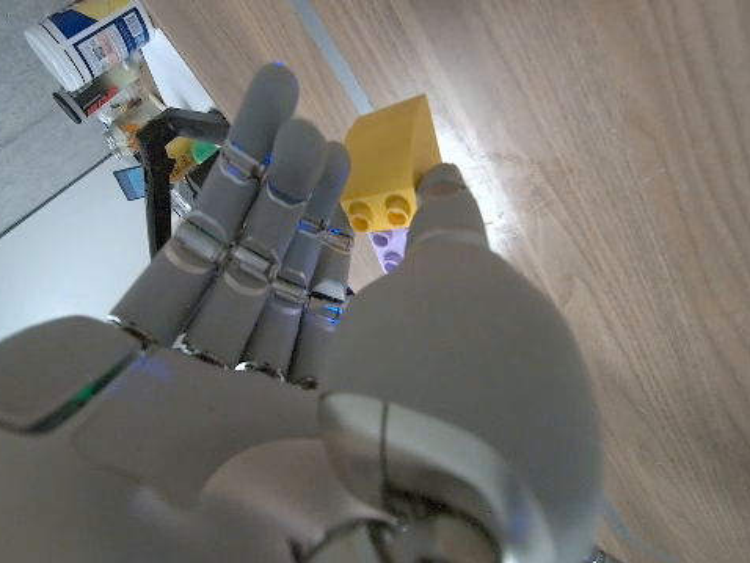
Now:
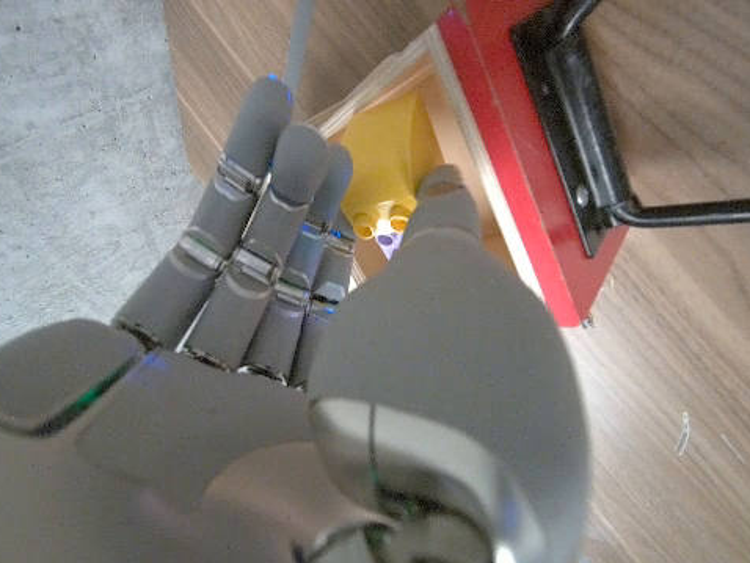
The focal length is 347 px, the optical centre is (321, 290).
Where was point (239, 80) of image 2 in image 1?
out of view
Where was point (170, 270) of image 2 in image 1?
moved
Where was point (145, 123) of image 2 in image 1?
out of view
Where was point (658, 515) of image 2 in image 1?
[564, 128]
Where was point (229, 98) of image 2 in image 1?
out of view
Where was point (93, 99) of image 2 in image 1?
out of view
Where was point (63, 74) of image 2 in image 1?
out of view
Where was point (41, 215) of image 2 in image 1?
out of view
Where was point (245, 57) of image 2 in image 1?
out of view
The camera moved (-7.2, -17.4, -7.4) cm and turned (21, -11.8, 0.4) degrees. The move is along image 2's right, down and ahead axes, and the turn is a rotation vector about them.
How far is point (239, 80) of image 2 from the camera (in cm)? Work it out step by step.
In image 1: out of view, so can't triangulate
Depth by eye ≈ 38.3 cm
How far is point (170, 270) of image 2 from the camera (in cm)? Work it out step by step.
In image 1: it moved, so can't triangulate
Depth by eye ≈ 9.7 cm
